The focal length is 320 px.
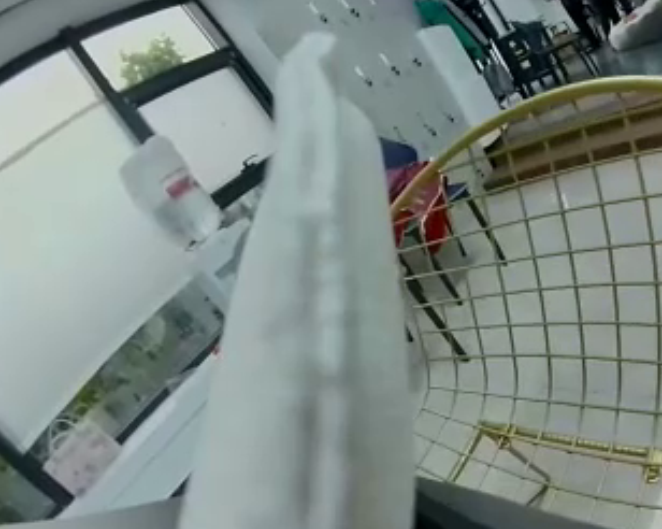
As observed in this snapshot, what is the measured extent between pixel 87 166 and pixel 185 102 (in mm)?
725

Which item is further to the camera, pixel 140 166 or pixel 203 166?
pixel 203 166

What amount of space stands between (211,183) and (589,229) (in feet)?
6.745

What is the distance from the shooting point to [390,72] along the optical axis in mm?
1877

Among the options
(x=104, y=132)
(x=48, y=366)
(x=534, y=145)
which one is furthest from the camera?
(x=534, y=145)

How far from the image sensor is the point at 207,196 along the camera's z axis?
1380mm

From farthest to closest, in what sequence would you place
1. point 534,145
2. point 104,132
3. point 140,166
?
point 534,145 > point 104,132 > point 140,166

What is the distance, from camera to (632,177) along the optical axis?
1.297 metres

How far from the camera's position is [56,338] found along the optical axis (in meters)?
1.418

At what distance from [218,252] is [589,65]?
3666 millimetres

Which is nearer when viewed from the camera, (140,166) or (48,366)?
(140,166)

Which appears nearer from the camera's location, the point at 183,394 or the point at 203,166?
the point at 183,394

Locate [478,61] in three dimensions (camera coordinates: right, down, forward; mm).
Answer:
(1336, -1930, 2688)

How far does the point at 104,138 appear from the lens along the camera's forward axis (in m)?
1.660

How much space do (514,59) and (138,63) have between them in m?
3.576

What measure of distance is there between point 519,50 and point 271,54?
9.532 ft

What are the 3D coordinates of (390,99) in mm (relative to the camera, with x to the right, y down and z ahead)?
(338, -975, 1834)

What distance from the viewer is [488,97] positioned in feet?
7.938

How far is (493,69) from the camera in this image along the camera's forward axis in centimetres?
314.9

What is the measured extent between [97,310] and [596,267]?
2343 millimetres

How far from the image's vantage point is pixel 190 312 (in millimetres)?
1833

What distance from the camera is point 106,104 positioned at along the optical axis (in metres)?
1.673

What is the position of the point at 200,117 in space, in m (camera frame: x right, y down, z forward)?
(-0.829, -0.957, 1.975)
